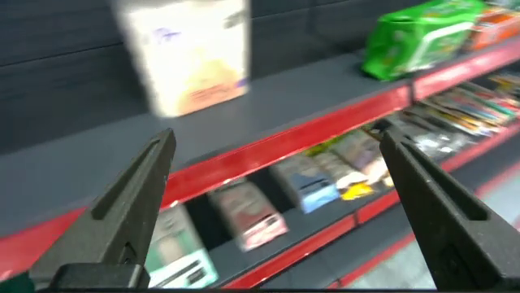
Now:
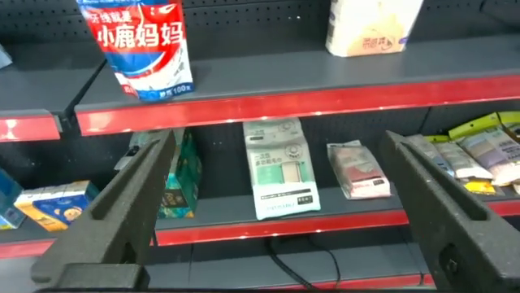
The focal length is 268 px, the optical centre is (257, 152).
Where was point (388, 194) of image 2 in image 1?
[283, 231]
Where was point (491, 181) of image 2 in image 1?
[365, 181]
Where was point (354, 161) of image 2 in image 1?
[241, 204]
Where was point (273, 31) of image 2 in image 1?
[88, 92]
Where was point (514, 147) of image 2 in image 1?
[374, 145]
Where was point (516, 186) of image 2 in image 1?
[384, 180]
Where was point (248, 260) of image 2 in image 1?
out of view
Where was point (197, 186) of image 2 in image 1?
out of view
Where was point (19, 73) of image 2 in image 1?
out of view
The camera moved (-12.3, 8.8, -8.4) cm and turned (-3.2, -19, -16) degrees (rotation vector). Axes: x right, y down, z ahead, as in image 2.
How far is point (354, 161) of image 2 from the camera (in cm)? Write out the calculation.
In image 1: (241, 204)
Lens distortion: small
Corrected for the turn = (241, 204) rotated by (3.2, 19, 16) degrees = (318, 196)
Parallax in x = 318 − 354 = -36 px
Pixels from centre = 318 − 257 = 61 px
Depth = (focal length × move right − pixels from centre × move ahead) / parallax = (268 × (-12.3) − 61 × (-8.4)) / (-36) = (-3296.4 − (-512.4)) / (-36) = -2784 / (-36) = 77.3 cm
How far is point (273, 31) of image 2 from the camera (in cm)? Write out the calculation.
In image 1: (88, 92)
Lens distortion: small
Corrected for the turn = (88, 92) rotated by (3.2, 19, 16) degrees = (213, 56)
Parallax in x = 213 − 273 = -60 px
Pixels from centre = 213 − 257 = -44 px
Depth = (focal length × move right − pixels from centre × move ahead) / parallax = (268 × (-12.3) − (-44) × (-8.4)) / (-60) = (-3296.4 − 369.6) / (-60) = -3666 / (-60) = 61.1 cm
